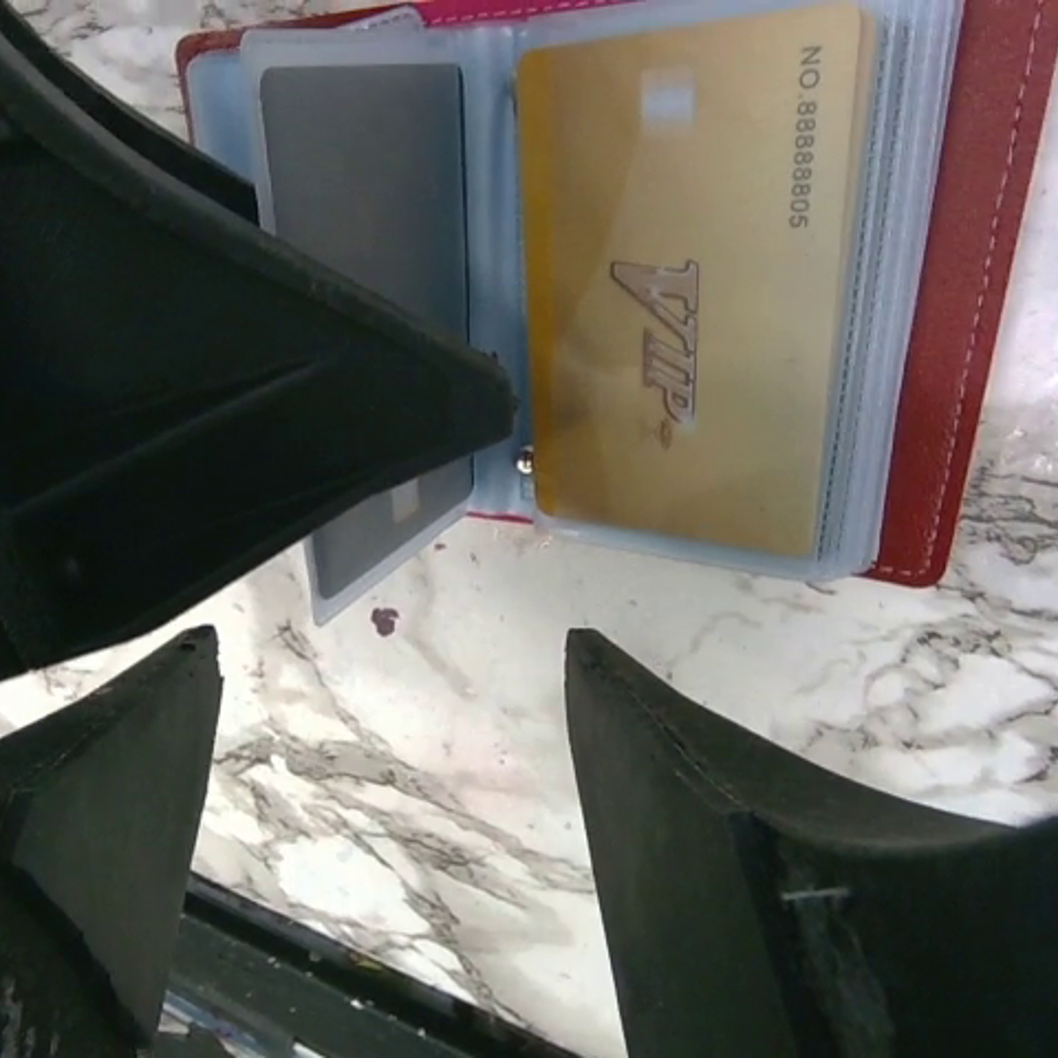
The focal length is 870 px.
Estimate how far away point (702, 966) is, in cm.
7.7
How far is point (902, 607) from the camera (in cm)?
16.8
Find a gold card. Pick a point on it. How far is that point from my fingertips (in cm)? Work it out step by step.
Where the fingertips would meet: at (389, 648), depth ≈ 14.9 cm
Gold card: at (693, 153), depth ≈ 13.5 cm
Forward = object depth - fingertip depth = 13.5 - 14.9 = -1.4 cm
Right of the fingertips ≈ 4.8 cm
Down from the fingertips ≈ -8.0 cm
Distance = √(forward² + right² + down²) = √((-1.4)² + 4.8² + (-8.0)²) = 9.4 cm
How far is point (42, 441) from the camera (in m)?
0.11
